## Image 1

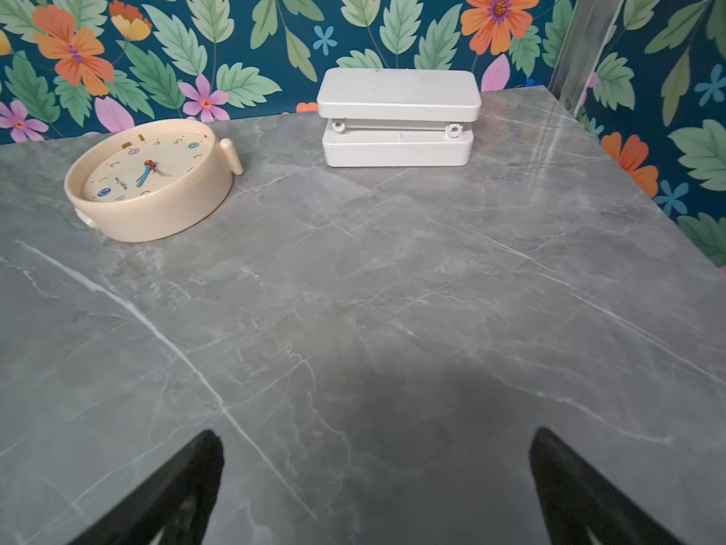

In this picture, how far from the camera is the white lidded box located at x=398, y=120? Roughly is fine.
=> That's 10 inches.
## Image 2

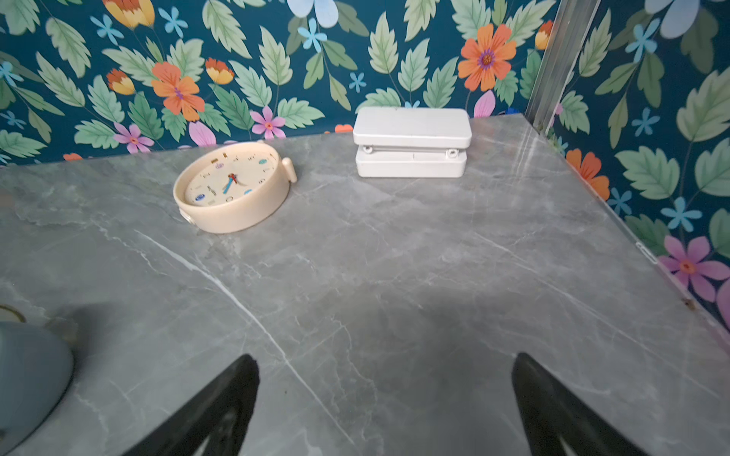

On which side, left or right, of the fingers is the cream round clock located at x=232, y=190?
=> I'm going with left.
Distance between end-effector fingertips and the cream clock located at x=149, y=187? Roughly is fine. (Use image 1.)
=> About 10 inches straight-line.
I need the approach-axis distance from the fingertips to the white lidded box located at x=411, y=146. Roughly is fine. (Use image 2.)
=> Approximately 9 inches.
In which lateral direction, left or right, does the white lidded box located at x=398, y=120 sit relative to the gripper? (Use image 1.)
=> Right, no doubt.
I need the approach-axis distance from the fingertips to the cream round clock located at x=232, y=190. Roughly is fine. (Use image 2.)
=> Approximately 9 inches.
